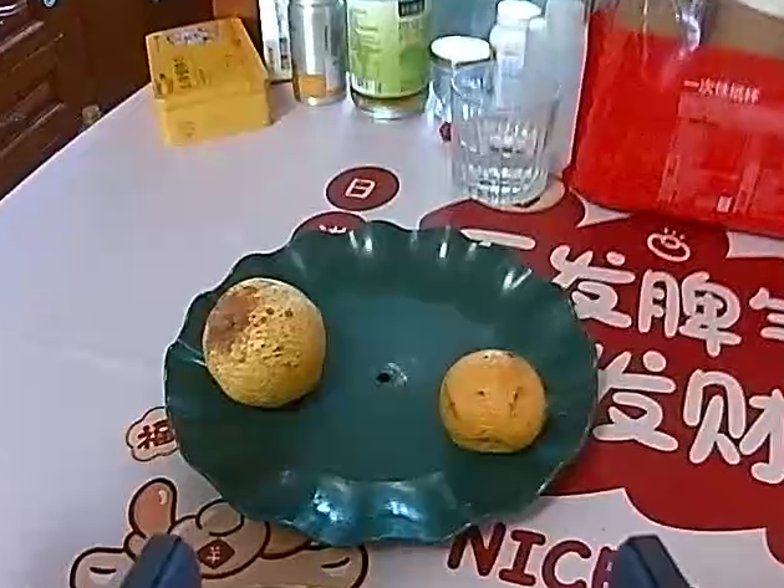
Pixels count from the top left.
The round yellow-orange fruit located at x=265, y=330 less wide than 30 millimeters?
No
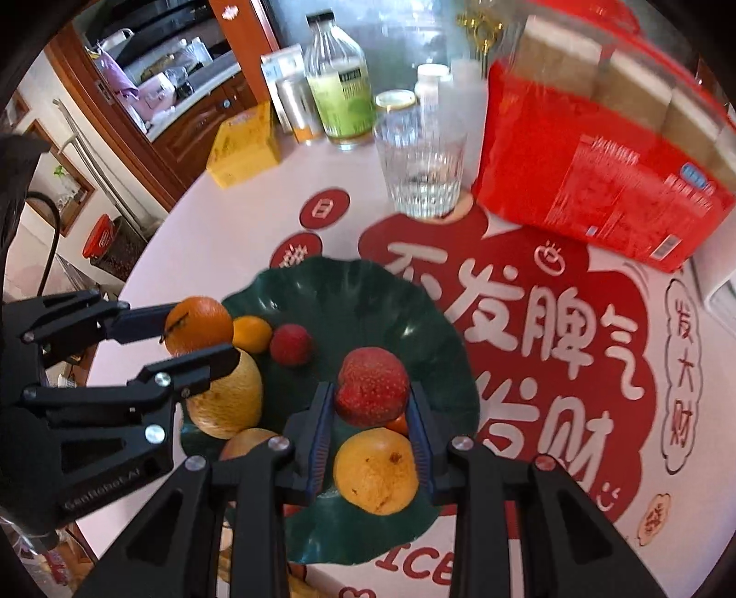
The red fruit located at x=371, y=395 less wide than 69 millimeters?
Yes
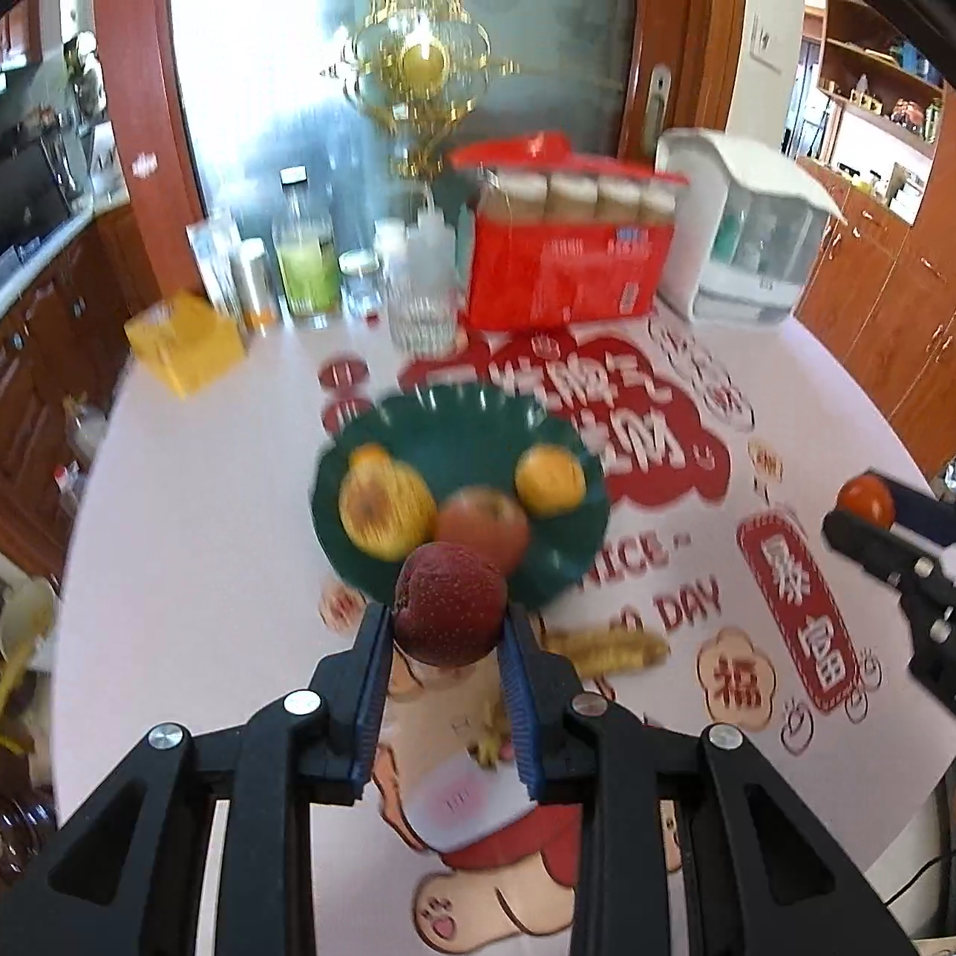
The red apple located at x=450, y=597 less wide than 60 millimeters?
Yes
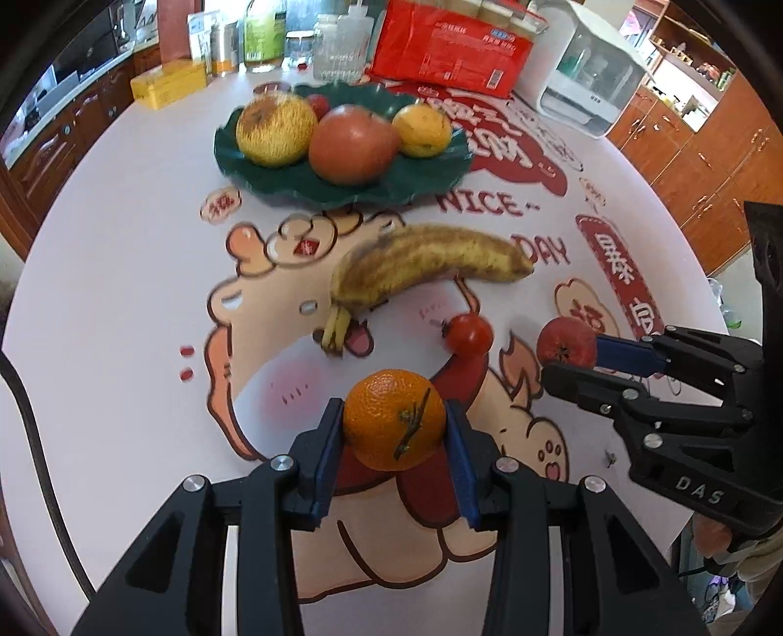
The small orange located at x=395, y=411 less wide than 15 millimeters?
No
